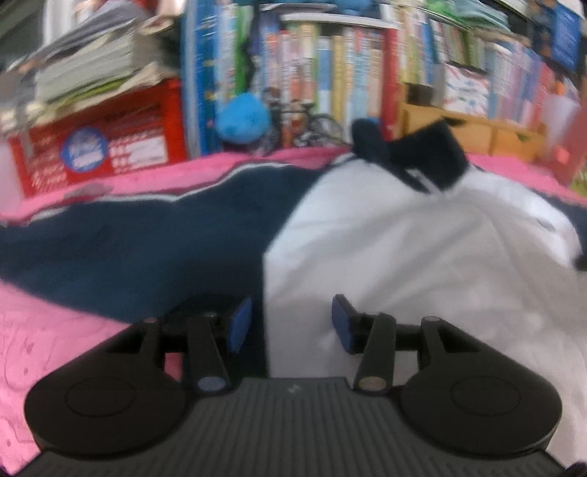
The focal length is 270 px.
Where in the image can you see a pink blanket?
(44, 348)

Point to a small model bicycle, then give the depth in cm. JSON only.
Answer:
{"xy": [308, 124], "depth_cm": 42.1}

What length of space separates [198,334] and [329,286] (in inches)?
3.70

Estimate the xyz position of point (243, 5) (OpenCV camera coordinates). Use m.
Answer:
(-0.076, -0.353, 0.300)

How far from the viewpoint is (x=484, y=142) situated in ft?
1.49

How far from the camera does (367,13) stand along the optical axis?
1.155 ft

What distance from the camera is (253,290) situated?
0.16 meters

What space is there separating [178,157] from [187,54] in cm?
16.1

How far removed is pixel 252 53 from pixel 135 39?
181mm

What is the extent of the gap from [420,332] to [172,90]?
0.40m

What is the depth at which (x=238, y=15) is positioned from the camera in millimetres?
305

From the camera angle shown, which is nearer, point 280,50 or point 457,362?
point 457,362

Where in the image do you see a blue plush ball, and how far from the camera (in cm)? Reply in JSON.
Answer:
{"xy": [242, 119], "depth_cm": 34.6}

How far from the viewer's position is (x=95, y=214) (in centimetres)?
24.2

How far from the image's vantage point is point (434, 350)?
68 mm

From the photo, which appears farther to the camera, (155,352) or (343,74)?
(343,74)

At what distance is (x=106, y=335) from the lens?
0.14m

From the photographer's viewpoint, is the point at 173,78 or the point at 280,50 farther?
the point at 280,50

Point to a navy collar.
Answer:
(414,154)

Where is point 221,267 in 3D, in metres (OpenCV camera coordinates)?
(-0.048, 0.020, 0.179)

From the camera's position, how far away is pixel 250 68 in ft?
1.16

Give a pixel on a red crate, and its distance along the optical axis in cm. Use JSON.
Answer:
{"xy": [99, 146], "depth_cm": 34.2}
